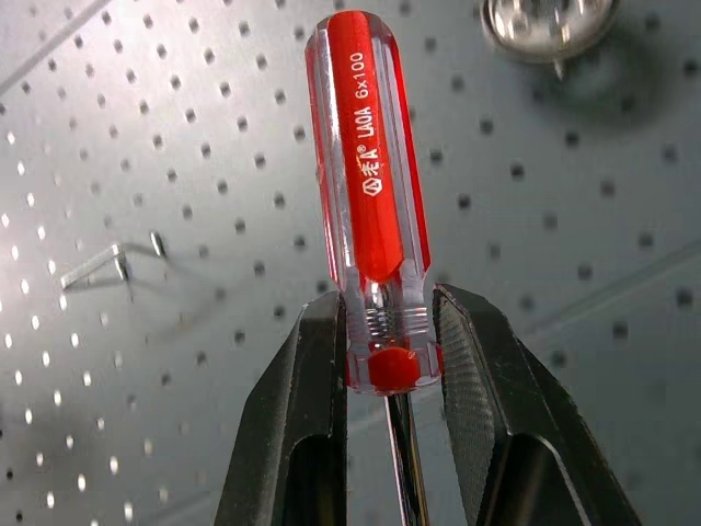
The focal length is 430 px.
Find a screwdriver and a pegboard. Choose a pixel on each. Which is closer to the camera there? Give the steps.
Screwdriver: pixel (378, 254), depth ~ 10.0 cm
Pegboard: pixel (154, 115), depth ~ 26.5 cm
Comparison: 10.0 < 26.5
Answer: screwdriver
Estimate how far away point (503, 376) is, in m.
0.067
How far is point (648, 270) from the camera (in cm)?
18.1
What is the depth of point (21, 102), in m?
0.305
